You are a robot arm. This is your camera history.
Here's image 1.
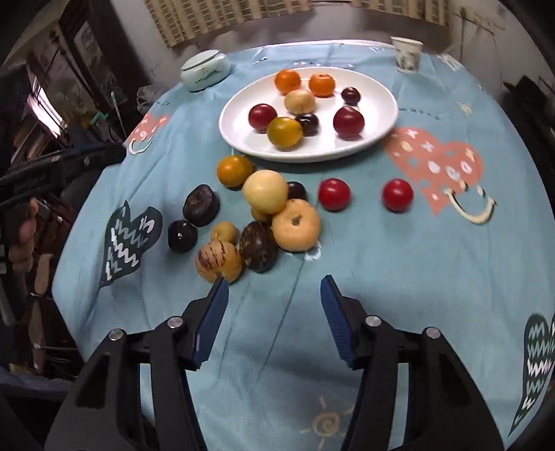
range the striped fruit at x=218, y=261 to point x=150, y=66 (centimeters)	176
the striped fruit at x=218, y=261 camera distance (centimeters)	17
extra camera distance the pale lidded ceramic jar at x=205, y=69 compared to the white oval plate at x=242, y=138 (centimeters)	12
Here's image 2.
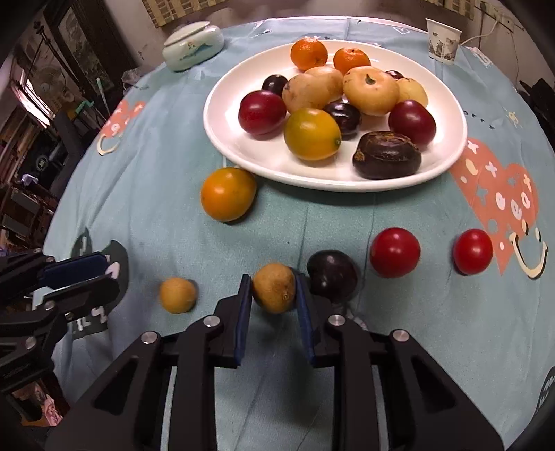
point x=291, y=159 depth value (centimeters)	16
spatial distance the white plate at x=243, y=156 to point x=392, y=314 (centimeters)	14
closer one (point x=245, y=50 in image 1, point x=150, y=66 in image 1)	point x=245, y=50 in image 1
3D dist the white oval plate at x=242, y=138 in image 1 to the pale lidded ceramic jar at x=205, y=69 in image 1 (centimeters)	31
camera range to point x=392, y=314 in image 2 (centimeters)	11
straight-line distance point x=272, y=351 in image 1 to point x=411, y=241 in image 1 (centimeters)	16
